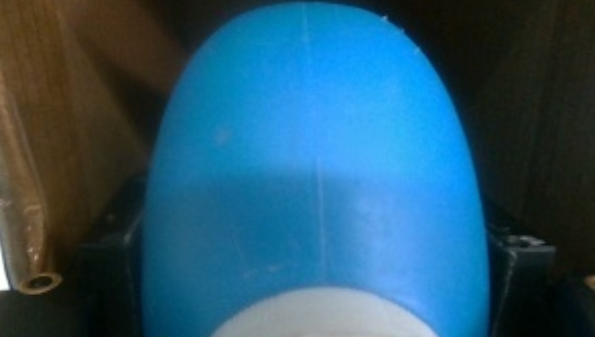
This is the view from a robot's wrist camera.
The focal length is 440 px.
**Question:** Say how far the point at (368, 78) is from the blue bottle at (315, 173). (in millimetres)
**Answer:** 20 mm

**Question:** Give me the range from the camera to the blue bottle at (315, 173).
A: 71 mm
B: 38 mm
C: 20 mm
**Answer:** A

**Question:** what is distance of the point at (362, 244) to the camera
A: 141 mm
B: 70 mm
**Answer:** B

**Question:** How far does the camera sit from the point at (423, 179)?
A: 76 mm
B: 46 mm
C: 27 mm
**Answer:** A

